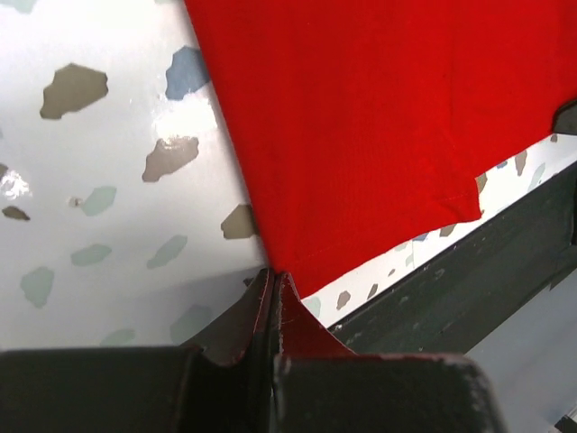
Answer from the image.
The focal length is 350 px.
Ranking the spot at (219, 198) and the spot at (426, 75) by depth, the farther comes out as the spot at (426, 75).
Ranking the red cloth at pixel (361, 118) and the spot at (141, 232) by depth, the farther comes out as the red cloth at pixel (361, 118).
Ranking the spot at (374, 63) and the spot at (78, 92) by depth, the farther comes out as the spot at (374, 63).
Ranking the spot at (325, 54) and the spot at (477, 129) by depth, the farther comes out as the spot at (477, 129).
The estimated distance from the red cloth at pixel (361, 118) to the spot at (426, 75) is 4 cm.
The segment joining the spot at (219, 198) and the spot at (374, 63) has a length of 8 cm.
